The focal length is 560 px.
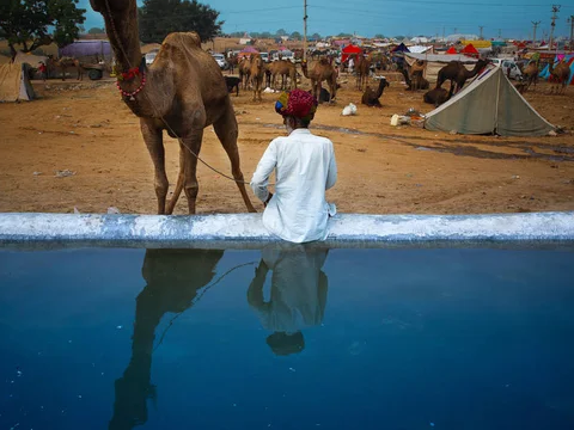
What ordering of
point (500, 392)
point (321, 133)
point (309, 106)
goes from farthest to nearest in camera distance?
point (321, 133) > point (309, 106) > point (500, 392)

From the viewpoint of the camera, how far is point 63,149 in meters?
10.6

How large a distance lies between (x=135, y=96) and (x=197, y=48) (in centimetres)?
150

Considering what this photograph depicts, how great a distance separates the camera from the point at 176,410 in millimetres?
2650

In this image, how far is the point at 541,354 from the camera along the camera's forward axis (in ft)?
10.3

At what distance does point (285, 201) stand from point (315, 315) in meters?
0.92

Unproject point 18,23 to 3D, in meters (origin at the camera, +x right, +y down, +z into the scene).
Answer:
(-15.87, -11.35, 32.55)

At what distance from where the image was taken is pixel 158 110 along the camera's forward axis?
4084mm

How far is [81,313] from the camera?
345 centimetres

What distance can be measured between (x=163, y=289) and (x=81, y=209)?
10.3ft

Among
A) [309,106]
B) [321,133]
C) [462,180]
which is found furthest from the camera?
[321,133]

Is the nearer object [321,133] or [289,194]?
[289,194]

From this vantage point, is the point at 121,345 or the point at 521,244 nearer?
the point at 121,345

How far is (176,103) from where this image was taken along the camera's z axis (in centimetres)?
448

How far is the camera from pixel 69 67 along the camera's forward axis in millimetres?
32796

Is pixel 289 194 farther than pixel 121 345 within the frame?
Yes

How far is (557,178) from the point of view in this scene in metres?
8.76

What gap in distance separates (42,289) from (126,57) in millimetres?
1677

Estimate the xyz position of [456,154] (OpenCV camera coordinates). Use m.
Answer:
(3.35, -1.20, 11.10)

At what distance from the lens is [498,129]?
527 inches

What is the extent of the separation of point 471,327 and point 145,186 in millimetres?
5502

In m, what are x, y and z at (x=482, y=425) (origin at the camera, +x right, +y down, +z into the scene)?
(0.90, 0.97, 2.60)

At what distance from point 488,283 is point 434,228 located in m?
0.60
